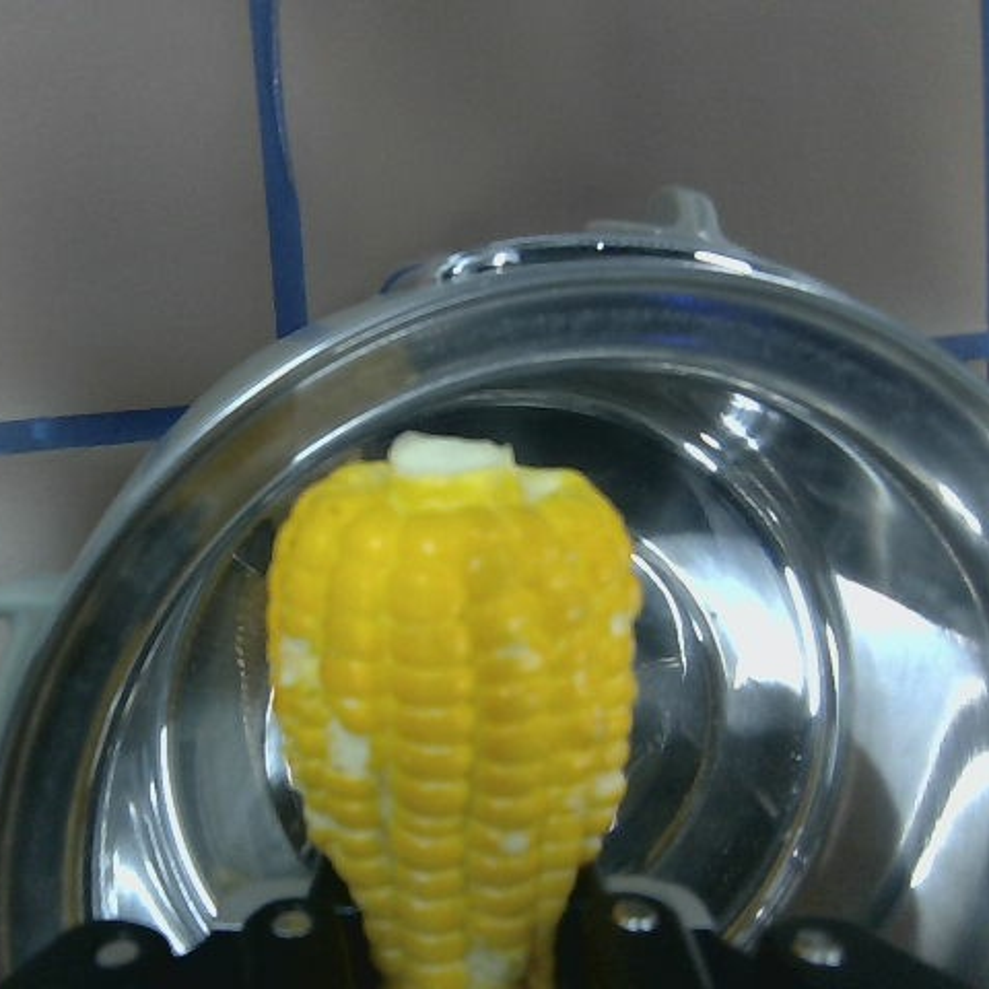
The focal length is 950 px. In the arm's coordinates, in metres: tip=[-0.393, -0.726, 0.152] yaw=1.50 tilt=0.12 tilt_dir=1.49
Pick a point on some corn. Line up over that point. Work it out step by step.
Corn: at (454, 588)
Spot straight below the gripper: (444, 839)
Offset right in the picture: about -0.006 m
Offset up in the picture: about 0.051 m
Picture right, in the arm's axes = (cos(yaw), sin(yaw)) = (cos(1.50), sin(1.50)) = (0.071, 0.997)
Picture up, in the arm's axes = (-sin(yaw), cos(yaw)) = (-0.997, 0.071)
Move = offset right * picture right + offset up * picture up = -0.006 * (0.071, 0.997) + 0.051 * (-0.997, 0.071) = (-0.051, -0.002) m
Goal = tip + move = (-0.393, -0.726) + (-0.051, -0.002) = (-0.444, -0.728) m
Distance to move = sqrt((-0.051)^2 + (-0.002)^2) = 0.051 m
Lined up already (within 0.02 m)? 0.051 >= 0.02, so no
